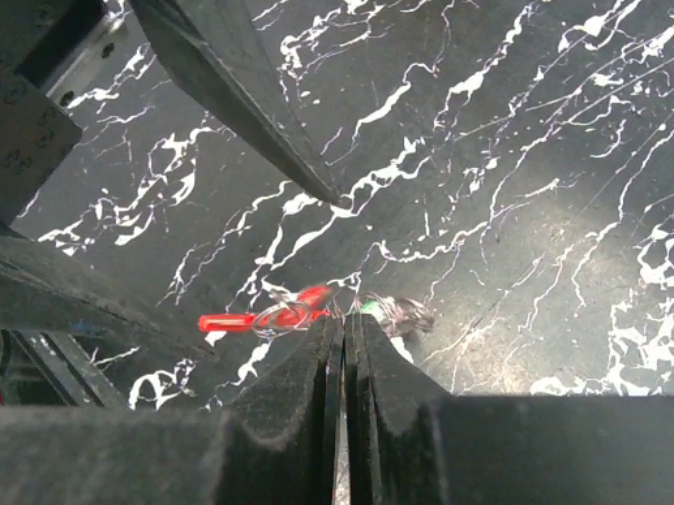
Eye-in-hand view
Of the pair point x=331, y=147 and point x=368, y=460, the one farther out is point x=331, y=147.
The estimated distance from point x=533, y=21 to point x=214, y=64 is 354 mm.
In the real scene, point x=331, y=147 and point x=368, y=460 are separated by 328 mm, point to point.
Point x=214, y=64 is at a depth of 128 mm.
